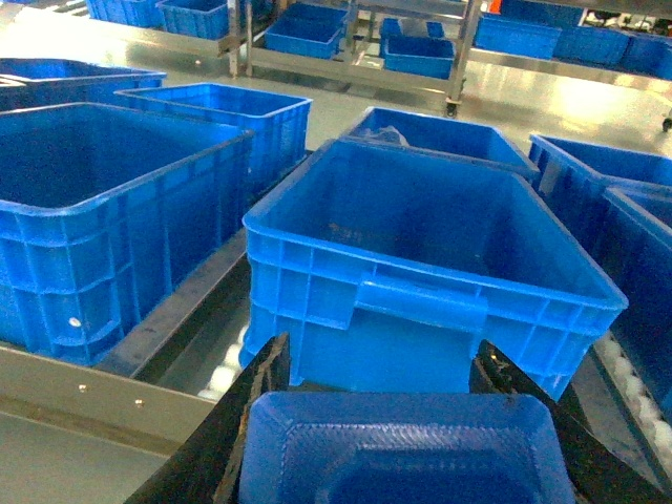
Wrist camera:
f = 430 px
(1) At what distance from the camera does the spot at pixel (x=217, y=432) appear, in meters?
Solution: Approx. 0.068 meters.
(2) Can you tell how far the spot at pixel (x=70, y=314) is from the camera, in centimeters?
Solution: Approx. 37.6 centimeters.
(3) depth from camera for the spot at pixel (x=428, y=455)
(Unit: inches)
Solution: Approx. 2.3 inches.
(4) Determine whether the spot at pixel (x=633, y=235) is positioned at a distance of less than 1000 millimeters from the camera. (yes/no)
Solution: Yes.
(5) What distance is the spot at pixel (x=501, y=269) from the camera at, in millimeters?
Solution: Approx. 627 millimeters.
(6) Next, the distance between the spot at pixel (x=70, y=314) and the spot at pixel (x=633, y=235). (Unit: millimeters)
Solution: Approx. 675 millimeters.
